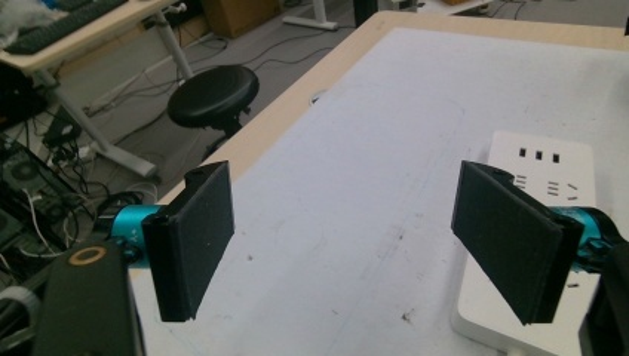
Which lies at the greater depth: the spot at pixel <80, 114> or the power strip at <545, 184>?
The spot at pixel <80, 114>
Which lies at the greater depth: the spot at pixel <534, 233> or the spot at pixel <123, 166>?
The spot at pixel <123, 166>
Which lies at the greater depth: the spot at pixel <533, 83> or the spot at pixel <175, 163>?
The spot at pixel <175, 163>
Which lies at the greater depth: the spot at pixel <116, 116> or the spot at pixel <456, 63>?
The spot at pixel <116, 116>
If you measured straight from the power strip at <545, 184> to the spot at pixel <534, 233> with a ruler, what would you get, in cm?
27.2 cm
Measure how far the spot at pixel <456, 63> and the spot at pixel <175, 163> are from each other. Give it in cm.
137.7 cm
